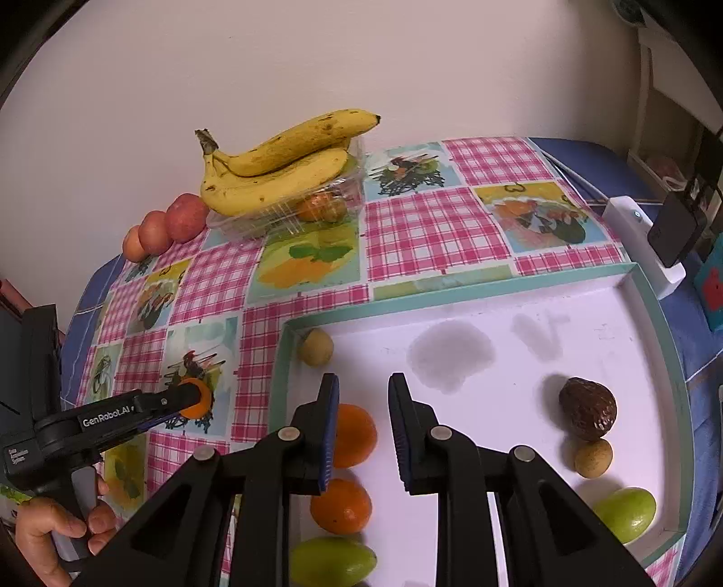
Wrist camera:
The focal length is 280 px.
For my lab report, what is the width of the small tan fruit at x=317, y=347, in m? 0.024 metres
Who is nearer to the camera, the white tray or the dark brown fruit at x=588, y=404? the dark brown fruit
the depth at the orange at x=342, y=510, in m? 0.122 metres
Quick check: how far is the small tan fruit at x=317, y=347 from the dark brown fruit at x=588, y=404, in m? 0.184 metres
